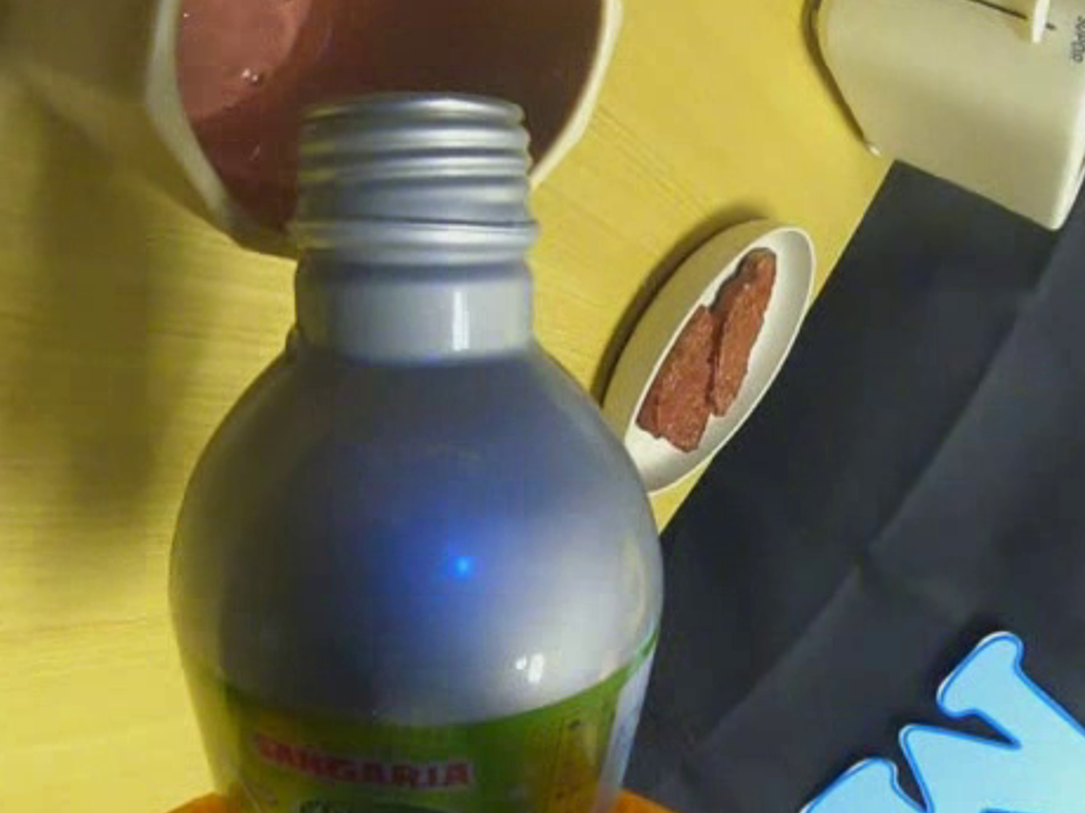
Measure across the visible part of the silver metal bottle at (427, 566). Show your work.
Actual size ~ 5.8 cm
Edges: (178, 628), (650, 511)
Size in the image = sqrt((650 - 178)**2 + (628 - 511)**2) = 486 px
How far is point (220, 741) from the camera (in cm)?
9.2
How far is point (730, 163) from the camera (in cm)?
38.0
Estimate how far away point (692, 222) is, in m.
0.392
